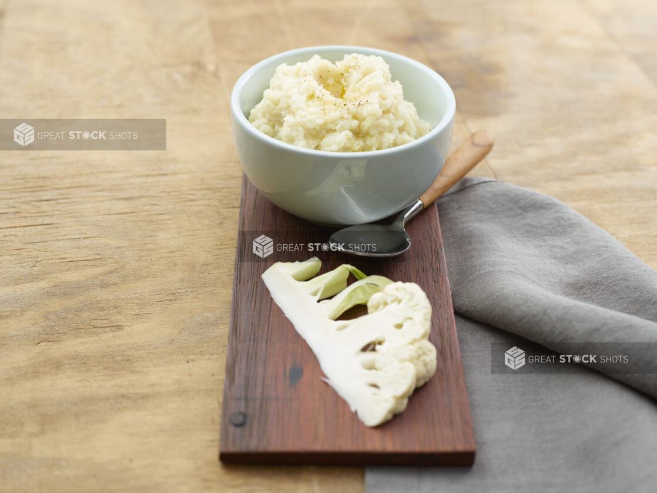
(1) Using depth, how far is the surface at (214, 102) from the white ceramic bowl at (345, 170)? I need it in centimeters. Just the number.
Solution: 24.7
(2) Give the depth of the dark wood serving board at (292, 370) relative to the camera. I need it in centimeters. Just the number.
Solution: 51.2
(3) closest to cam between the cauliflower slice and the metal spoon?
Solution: cauliflower slice
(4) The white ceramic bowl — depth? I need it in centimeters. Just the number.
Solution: 54.5
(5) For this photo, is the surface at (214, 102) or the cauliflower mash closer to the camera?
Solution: cauliflower mash
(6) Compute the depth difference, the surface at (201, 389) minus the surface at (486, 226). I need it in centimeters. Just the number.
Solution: -11.2
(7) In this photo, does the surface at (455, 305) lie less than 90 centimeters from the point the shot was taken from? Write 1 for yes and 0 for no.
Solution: 1
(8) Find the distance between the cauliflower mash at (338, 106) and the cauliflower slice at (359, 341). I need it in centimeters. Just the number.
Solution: 14.7
